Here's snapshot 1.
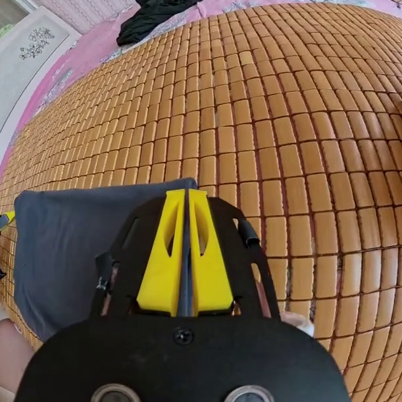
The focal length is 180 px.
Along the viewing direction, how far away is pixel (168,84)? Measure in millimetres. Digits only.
289
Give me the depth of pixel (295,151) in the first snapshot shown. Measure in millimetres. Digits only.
184
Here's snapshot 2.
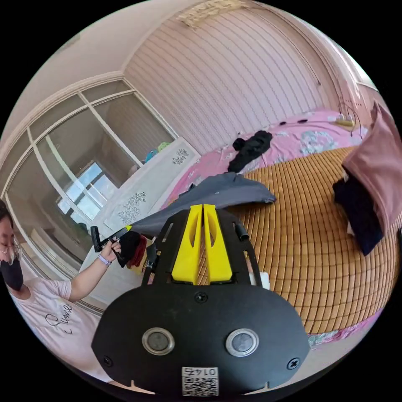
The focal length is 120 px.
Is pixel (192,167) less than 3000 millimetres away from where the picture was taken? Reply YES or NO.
YES
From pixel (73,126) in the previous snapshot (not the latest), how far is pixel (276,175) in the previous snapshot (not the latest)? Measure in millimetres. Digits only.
470
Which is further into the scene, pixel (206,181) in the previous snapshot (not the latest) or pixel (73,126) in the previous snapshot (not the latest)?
pixel (73,126) in the previous snapshot (not the latest)
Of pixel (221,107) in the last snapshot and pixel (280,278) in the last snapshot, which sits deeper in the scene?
pixel (221,107) in the last snapshot
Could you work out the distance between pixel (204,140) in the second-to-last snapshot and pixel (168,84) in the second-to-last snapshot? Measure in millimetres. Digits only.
155
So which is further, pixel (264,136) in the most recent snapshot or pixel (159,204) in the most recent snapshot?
pixel (159,204) in the most recent snapshot
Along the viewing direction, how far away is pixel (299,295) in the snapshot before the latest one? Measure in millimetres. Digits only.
145
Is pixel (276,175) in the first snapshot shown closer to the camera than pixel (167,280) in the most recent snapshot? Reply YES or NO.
NO
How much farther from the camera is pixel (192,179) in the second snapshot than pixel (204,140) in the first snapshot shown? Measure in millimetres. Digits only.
1235
